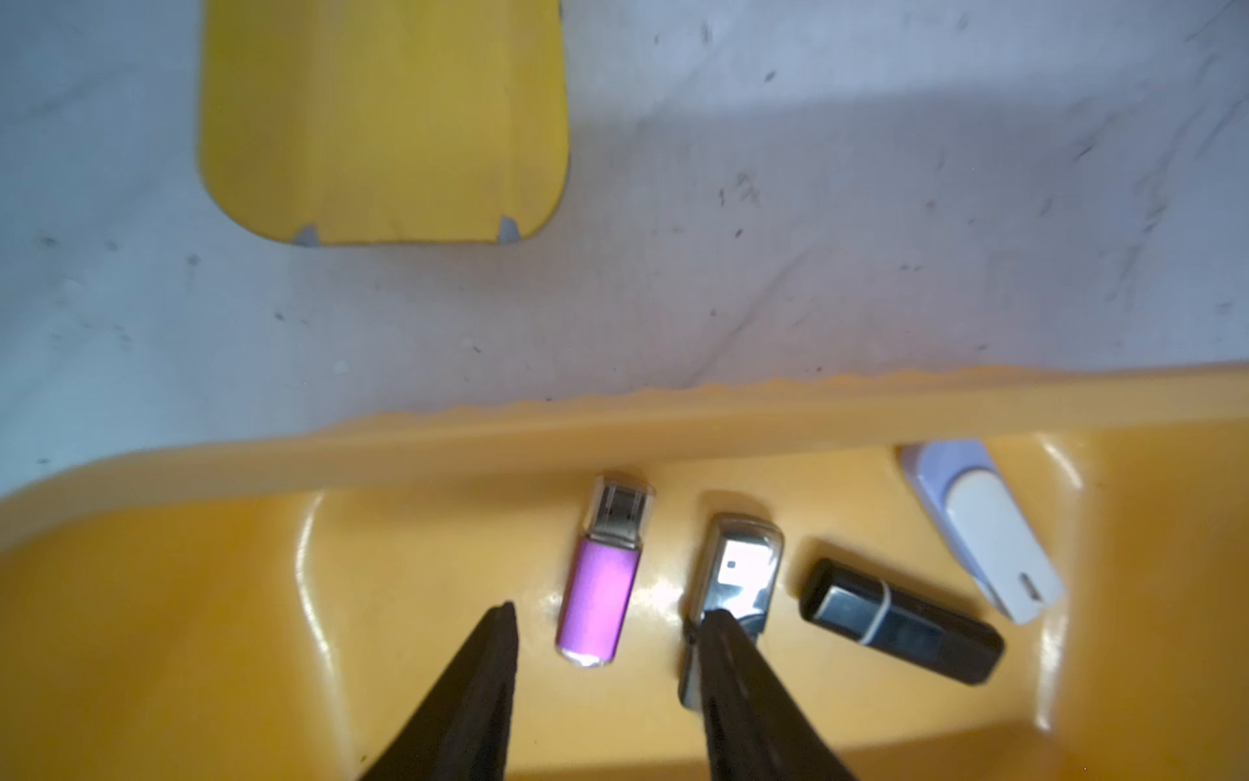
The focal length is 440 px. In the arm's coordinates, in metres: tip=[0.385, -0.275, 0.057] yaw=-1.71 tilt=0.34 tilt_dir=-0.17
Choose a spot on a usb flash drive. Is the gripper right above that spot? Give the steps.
Usb flash drive: at (609, 551)
Where the gripper would land: (614, 579)
Offset right in the picture ≈ -0.001 m
Offset up in the picture ≈ 0.007 m
Picture right, in the arm's axes = (cos(yaw), sin(yaw)) = (cos(-1.71), sin(-1.71)) = (-0.139, -0.990)
Picture up, in the arm's axes = (-sin(yaw), cos(yaw)) = (0.990, -0.139)
Move = offset right × picture right + offset up × picture up = -0.001 × (-0.139, -0.990) + 0.007 × (0.990, -0.139) = (0.007, 0.000) m
Target = tip + move = (0.385, -0.275) + (0.007, 0.000) = (0.392, -0.275) m
Length of the move = √(0.007² + 0.000²) = 0.007 m
Lined up (within 0.02 m)? 0.007 < 0.02, so yes
